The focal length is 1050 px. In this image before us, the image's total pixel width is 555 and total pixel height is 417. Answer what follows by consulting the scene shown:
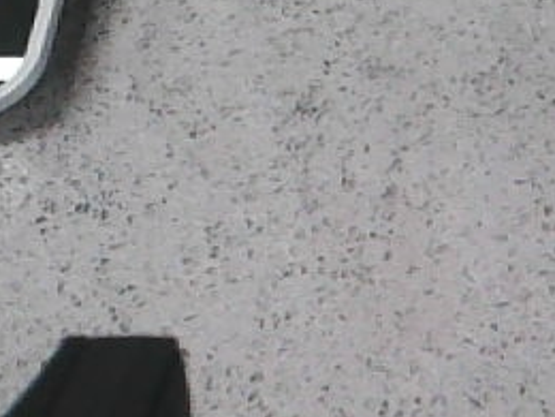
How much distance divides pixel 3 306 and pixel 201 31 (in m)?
0.094

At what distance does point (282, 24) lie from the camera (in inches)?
12.11

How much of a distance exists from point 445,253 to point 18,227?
11.1cm

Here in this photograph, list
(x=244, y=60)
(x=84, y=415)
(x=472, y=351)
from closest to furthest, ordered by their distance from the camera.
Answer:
1. (x=84, y=415)
2. (x=472, y=351)
3. (x=244, y=60)

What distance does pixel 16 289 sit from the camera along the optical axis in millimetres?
279

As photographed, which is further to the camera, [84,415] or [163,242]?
[163,242]

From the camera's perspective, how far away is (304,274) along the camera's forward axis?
10.61 inches

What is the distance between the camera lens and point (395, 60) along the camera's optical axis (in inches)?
11.67

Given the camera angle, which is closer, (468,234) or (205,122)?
(468,234)

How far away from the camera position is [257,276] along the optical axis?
0.271 meters

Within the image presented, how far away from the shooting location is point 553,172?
10.76 inches

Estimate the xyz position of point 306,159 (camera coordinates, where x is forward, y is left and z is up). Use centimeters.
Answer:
(28.5, -0.8, 1.3)

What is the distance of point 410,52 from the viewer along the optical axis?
0.297m

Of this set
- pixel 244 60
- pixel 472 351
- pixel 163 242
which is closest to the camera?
pixel 472 351

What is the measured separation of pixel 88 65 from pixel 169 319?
8.4 centimetres

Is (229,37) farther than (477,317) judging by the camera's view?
Yes

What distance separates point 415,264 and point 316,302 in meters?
0.026

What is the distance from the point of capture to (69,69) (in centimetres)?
30.9

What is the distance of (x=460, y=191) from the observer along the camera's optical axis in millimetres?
274

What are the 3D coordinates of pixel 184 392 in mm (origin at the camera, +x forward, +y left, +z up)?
(110, 9, -18)

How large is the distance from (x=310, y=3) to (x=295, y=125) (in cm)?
4.3

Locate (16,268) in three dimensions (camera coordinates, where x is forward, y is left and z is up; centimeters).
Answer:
(28.2, 6.5, -1.5)

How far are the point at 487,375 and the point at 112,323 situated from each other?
0.306 ft
